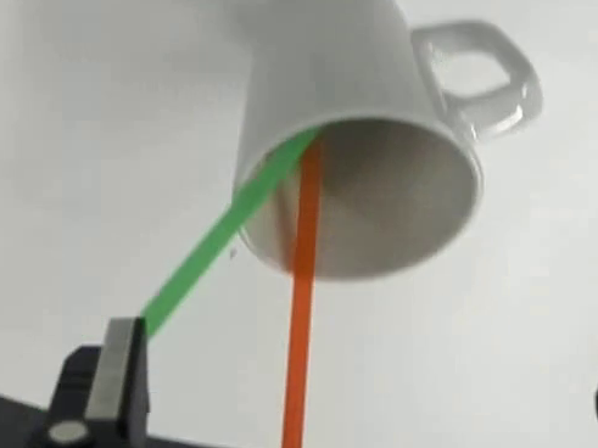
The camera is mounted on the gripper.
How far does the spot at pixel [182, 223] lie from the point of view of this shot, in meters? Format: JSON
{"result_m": 0.459}
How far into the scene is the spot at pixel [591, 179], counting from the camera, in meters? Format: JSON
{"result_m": 0.461}
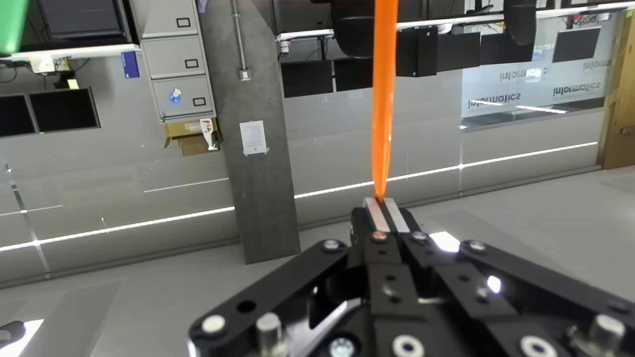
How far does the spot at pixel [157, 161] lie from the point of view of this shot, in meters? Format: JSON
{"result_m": 3.304}
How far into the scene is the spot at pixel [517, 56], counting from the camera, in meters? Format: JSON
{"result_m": 3.541}
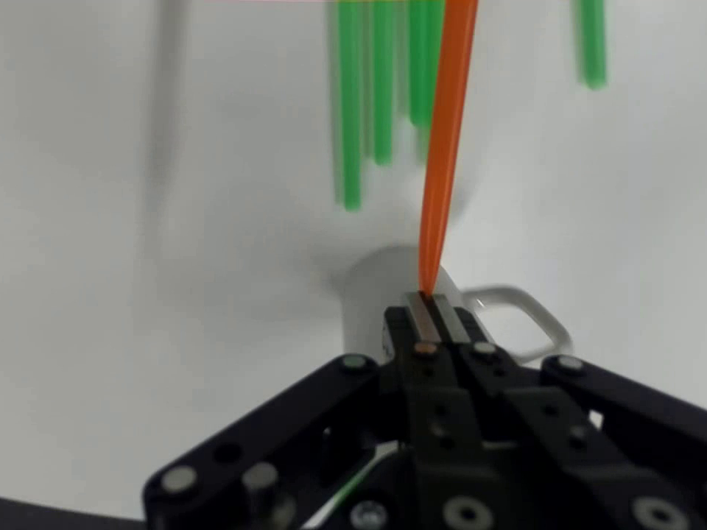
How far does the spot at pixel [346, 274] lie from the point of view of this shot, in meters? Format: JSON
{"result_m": 0.298}
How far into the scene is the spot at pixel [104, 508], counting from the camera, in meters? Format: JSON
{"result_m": 0.444}
